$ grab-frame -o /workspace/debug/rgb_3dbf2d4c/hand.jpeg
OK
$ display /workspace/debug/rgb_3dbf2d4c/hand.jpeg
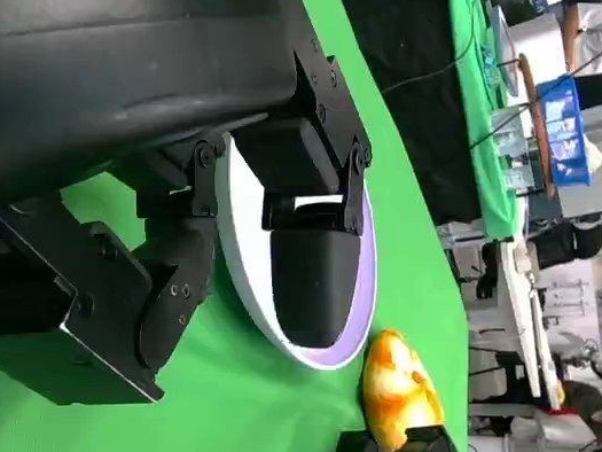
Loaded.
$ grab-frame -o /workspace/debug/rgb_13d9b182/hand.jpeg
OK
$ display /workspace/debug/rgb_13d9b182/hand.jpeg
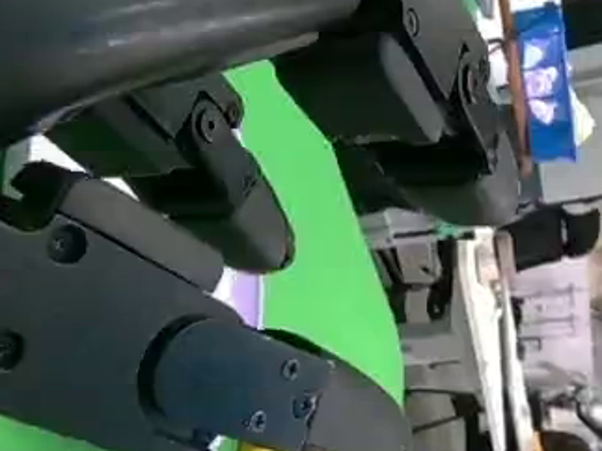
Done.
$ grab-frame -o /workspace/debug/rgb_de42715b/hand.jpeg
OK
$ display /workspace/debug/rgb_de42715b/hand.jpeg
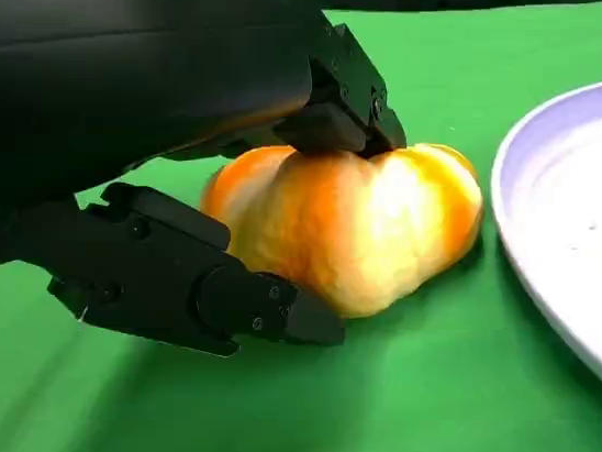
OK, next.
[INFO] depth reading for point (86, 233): 77 mm.
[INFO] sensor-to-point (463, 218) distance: 136 mm.
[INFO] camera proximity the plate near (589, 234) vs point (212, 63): Point (212, 63).
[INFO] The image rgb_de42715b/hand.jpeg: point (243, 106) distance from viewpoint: 75 mm.
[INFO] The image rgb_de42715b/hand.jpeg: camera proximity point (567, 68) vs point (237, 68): Point (237, 68).
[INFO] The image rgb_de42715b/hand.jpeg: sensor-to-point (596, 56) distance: 259 mm.
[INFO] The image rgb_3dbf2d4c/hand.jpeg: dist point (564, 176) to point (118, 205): 1061 mm.
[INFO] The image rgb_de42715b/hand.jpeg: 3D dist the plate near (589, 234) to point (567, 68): 155 mm.
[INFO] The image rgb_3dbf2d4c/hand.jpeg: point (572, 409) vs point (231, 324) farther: Point (572, 409).
